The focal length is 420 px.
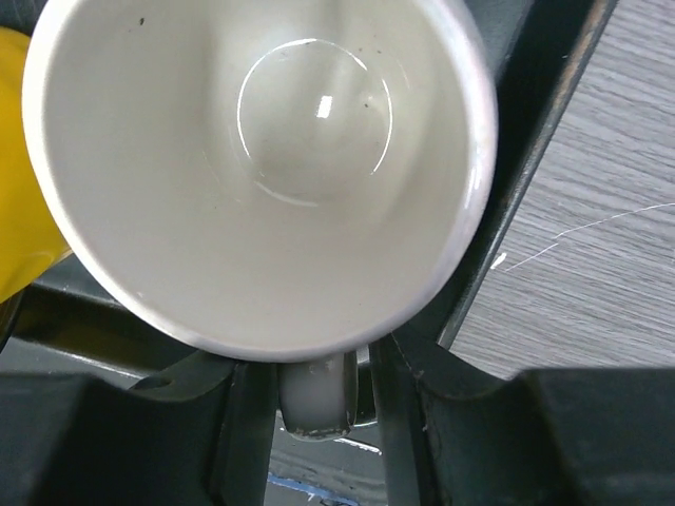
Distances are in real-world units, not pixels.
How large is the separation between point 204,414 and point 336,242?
0.218 feet

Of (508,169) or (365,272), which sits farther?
(508,169)

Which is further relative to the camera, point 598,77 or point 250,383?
point 598,77

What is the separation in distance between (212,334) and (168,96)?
0.208 ft

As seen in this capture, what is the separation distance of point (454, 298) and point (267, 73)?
10.0 cm

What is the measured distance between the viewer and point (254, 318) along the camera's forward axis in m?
0.095

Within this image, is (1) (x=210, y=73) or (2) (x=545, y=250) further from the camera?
(2) (x=545, y=250)

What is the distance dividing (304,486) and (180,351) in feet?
0.367

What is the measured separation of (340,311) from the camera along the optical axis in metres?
0.094

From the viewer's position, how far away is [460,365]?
8.5 cm

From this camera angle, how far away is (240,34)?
12.1cm

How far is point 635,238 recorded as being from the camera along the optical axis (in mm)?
156

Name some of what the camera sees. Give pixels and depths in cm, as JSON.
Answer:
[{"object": "cream white cup", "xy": [265, 157], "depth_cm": 14.0}]

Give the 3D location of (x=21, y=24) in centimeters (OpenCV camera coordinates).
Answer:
(-10.8, -8.1, 14.3)

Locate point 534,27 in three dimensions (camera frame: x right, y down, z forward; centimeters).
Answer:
(6.2, -7.0, 12.5)

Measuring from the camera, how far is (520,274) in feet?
0.546

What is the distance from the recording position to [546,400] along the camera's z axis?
0.034 m

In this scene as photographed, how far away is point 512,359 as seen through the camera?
0.605 feet
